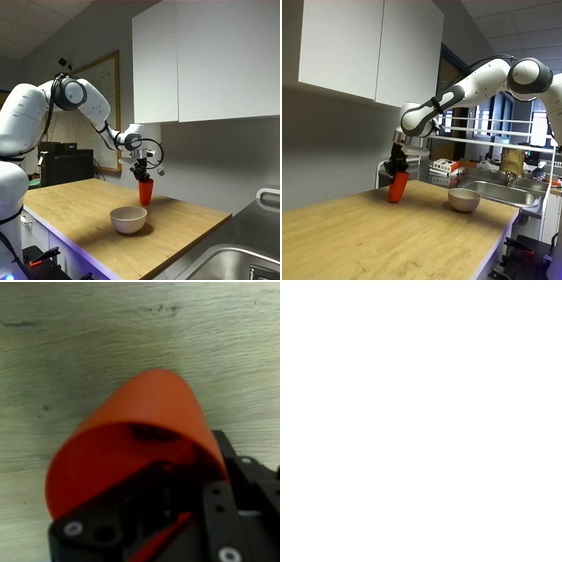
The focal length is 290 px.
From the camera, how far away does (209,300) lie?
0.214 meters

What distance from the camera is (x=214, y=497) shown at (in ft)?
0.304

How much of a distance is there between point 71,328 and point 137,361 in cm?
5.7

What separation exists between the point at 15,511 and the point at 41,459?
0.076 meters

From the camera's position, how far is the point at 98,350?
0.751ft

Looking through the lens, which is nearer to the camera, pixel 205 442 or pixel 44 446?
pixel 205 442

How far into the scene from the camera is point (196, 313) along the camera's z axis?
0.218m

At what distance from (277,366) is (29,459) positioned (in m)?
0.241

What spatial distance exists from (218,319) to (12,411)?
18.8cm

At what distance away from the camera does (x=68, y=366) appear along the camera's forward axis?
0.769 feet

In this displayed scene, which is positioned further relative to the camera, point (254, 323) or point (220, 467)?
point (254, 323)

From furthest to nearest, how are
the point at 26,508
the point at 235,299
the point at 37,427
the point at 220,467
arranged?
the point at 26,508
the point at 37,427
the point at 235,299
the point at 220,467

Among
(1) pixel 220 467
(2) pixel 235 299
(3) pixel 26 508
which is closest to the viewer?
(1) pixel 220 467

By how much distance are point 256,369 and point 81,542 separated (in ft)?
0.700

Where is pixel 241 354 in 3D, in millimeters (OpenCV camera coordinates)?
(85, -56, 235)

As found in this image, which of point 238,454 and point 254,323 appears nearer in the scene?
point 254,323

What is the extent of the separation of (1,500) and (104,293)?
22.8 cm

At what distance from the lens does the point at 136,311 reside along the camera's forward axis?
21.6 centimetres

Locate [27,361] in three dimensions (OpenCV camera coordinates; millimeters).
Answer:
(-89, -48, 231)

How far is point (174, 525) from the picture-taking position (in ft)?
0.400

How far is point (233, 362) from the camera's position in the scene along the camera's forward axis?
9.36 inches

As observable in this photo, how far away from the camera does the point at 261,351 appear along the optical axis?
234 millimetres

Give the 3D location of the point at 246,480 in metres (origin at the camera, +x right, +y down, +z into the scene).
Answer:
(0.042, 0.023, 0.112)
